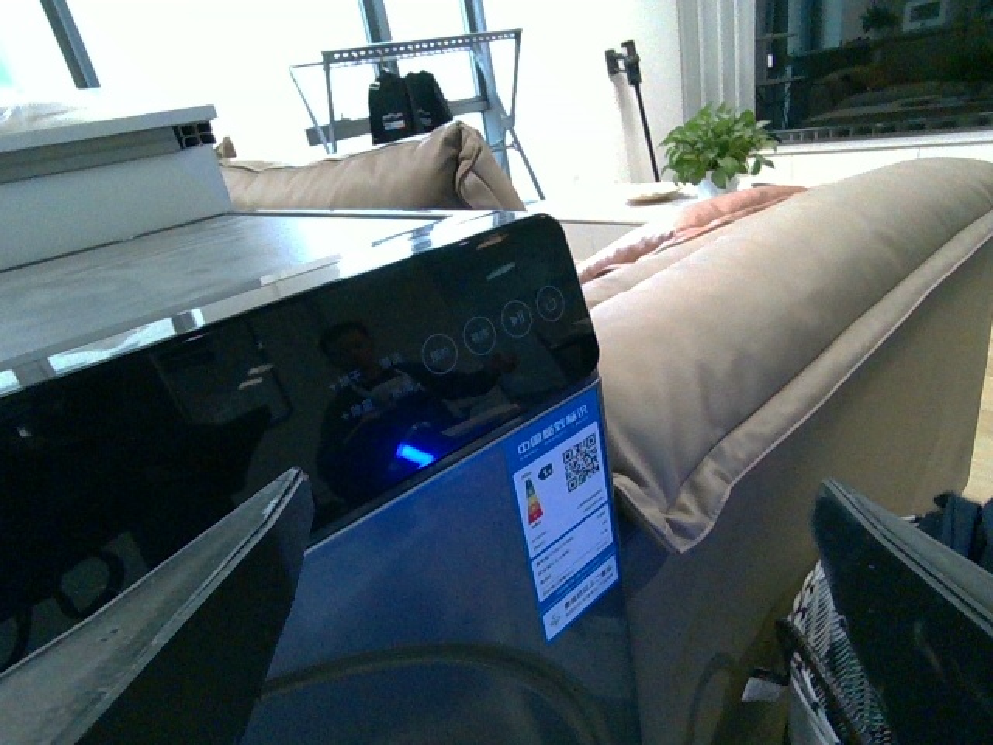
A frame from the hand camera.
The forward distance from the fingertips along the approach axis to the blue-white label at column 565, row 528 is 179 mm.
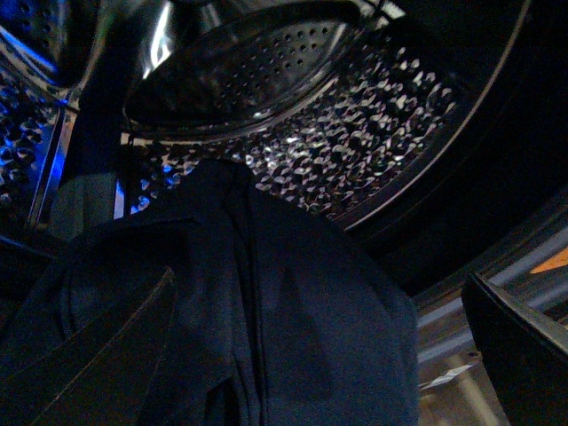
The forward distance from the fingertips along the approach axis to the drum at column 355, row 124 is 407 mm.
